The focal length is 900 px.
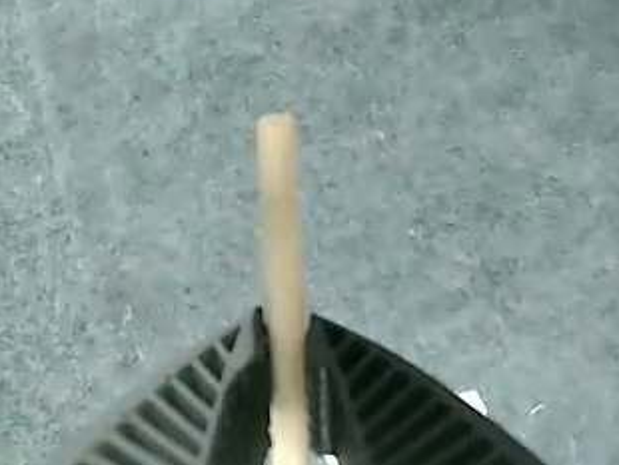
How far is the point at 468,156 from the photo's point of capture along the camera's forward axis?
258mm

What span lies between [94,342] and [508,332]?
0.428ft

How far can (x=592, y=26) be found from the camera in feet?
0.80

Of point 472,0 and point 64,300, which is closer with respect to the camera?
point 472,0

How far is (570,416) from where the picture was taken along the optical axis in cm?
26.2

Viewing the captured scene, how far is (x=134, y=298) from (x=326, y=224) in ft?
0.22

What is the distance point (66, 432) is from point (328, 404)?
0.20 meters

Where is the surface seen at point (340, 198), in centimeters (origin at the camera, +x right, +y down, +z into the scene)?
(0.9, -1.0, 26.8)

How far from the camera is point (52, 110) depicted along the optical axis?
0.28 m

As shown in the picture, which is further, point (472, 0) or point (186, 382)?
point (472, 0)

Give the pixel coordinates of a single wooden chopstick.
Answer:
(280, 224)

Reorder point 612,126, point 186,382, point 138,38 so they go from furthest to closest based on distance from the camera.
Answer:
point 138,38, point 612,126, point 186,382

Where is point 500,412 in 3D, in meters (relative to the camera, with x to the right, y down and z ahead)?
(0.056, 0.053, 0.267)

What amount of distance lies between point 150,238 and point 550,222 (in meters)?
0.12

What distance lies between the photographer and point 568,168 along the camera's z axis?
0.25 m

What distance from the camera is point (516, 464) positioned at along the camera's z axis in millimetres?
96

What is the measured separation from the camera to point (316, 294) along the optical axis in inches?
10.83

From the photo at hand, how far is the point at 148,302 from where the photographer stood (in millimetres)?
287
